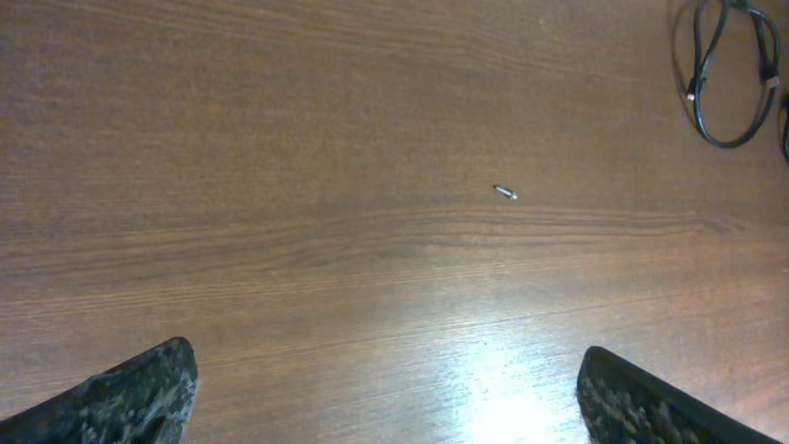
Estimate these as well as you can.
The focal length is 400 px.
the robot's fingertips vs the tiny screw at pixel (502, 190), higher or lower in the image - lower
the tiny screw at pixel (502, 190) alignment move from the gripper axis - 3.9 inches right, then 2.6 inches down
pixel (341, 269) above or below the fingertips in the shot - above
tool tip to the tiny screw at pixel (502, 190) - 12.0 inches
